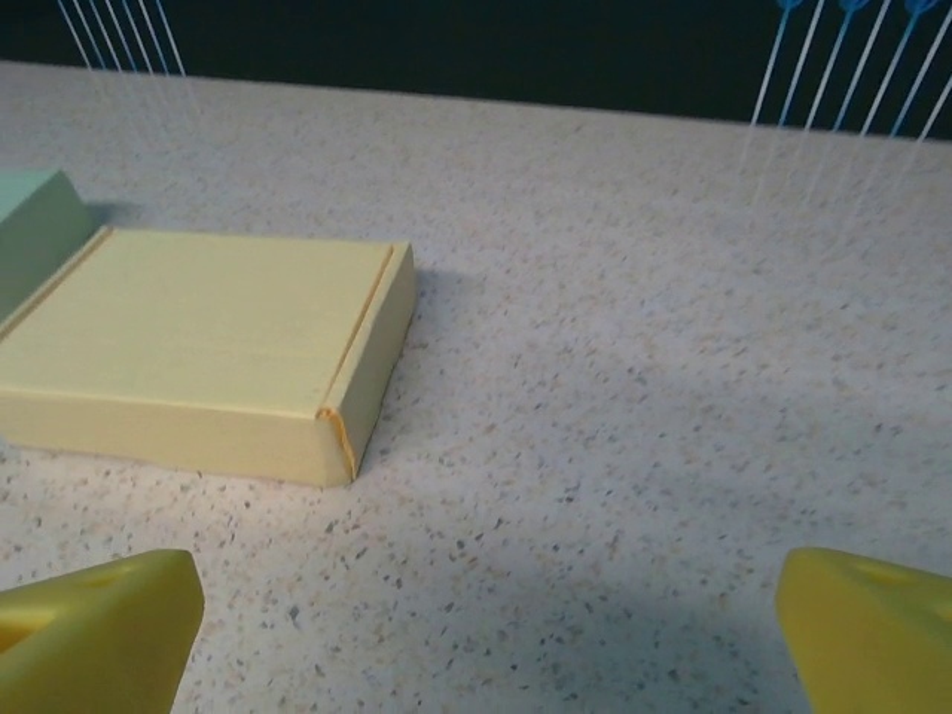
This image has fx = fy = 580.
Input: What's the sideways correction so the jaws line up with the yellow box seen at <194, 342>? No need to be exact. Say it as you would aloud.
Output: Eleven centimetres left
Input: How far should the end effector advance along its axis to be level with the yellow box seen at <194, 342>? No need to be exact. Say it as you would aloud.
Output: Thirteen centimetres
